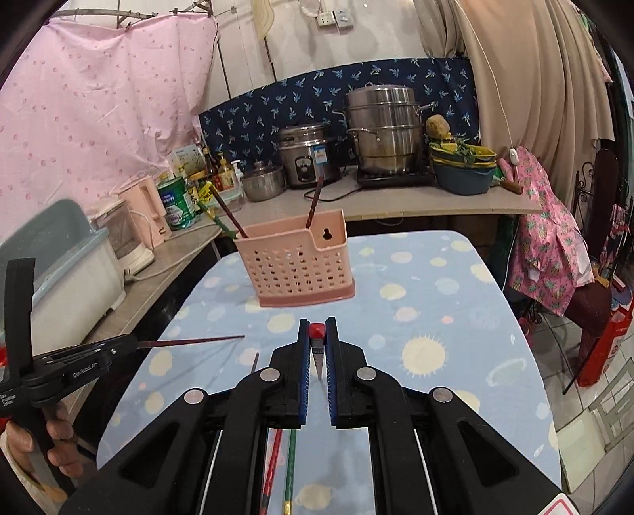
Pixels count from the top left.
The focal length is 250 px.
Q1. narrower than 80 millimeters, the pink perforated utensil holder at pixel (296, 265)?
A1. No.

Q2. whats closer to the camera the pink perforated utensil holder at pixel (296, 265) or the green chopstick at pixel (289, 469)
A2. green chopstick

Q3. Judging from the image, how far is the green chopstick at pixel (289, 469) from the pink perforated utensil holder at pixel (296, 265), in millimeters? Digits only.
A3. 306

